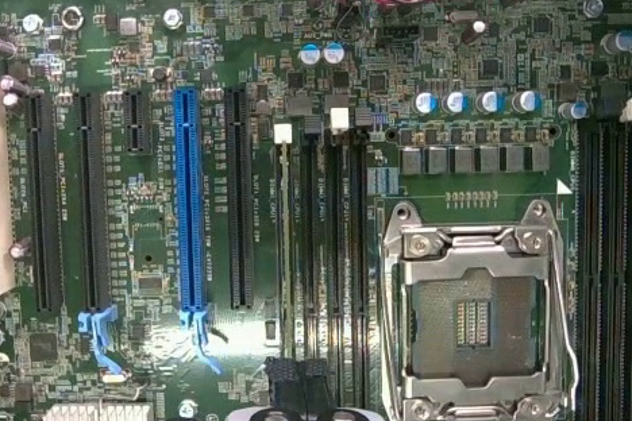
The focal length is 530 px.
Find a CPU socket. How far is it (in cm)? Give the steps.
Position in the image: (476, 333)
Edge pixels: (381, 322), (565, 319)
Apparent span = sqrt((565 - 381)^2 + (322 - 319)^2) = 184 px
Physical span ≈ 7.8 cm
Distance from the camera = focal length * physical span / apparent span = 530 * 7.8 / 184 = 22.5 cm
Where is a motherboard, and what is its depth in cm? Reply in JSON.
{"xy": [235, 158], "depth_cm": 21.3}
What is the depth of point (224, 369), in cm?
22.7
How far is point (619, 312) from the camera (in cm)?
21.8
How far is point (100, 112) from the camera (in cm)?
22.0
